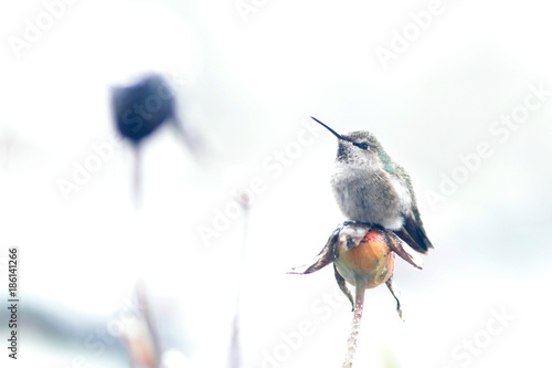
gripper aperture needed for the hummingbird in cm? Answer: I'd put it at 3.8 centimetres.
